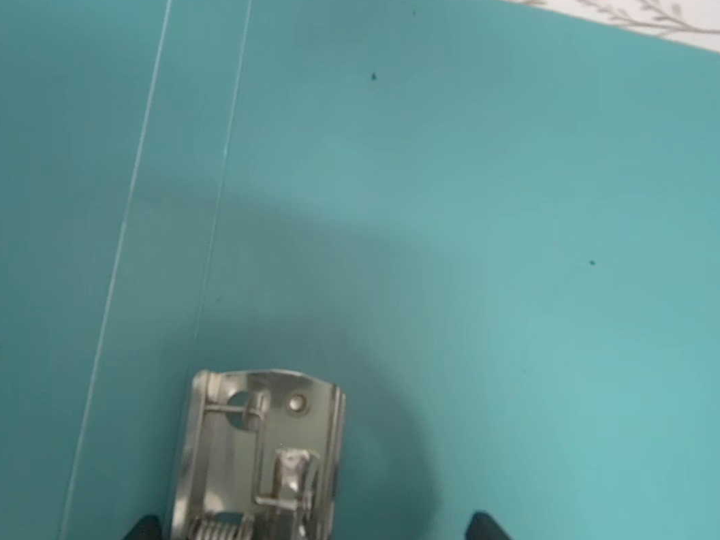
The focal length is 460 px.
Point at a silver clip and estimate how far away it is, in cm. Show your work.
Location: (261, 439)
Edge pixels: (171, 522), (328, 539)
Size in the image = sqrt((328 - 171)**2 + (539 - 522)**2) = 158 px
Physical size ~ 3.4 cm
Depth = focal length * physical size / size in the image = 460 * 3.4 / 158 = 9.9 cm
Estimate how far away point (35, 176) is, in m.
0.108
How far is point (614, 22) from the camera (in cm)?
14.2
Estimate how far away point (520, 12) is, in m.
0.136
